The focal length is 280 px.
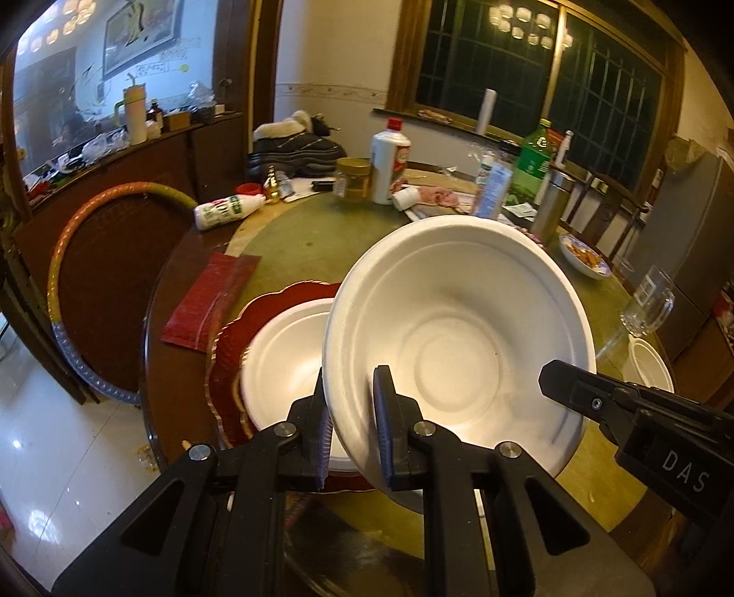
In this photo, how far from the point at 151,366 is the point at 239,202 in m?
0.336

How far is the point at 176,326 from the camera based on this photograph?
296mm

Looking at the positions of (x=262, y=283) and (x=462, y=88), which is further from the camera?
(x=462, y=88)

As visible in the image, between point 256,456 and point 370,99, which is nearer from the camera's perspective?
point 256,456

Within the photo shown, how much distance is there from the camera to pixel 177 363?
0.900 ft

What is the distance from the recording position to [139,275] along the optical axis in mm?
868

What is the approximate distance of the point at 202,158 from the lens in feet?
3.424

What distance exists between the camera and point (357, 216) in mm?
522

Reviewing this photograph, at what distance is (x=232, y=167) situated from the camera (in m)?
1.257

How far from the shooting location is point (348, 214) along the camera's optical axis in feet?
1.717

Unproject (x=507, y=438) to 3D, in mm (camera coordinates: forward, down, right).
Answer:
(127, 75, 85)

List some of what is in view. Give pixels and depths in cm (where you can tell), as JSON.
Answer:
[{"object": "glass mug", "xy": [647, 308]}, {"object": "large white foam bowl", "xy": [458, 348], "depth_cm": 15.3}, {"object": "hoop", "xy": [68, 257]}, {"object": "red packet", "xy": [211, 303], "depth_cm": 32.6}]

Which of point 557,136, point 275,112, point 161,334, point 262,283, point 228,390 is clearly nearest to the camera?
point 228,390

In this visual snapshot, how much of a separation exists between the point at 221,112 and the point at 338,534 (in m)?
1.649

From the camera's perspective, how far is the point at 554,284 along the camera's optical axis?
0.130m

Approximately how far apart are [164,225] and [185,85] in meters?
0.724

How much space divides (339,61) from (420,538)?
1959 millimetres

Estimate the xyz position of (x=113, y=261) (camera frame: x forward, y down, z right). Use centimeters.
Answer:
(73.3, -14.6, -86.1)
